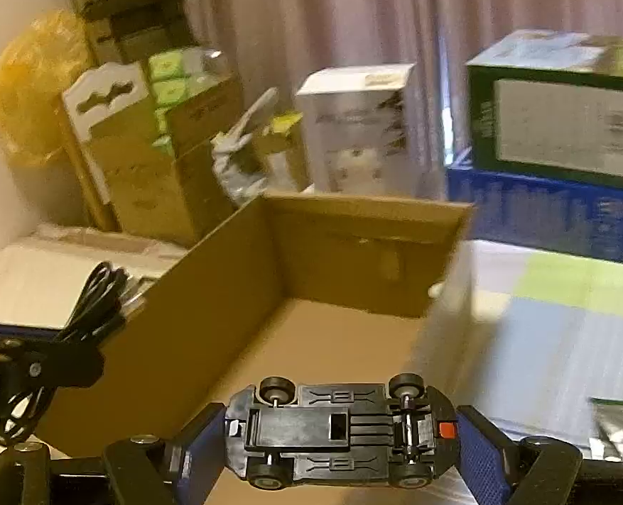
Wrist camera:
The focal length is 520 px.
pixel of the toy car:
[339, 431]
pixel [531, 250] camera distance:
592 mm
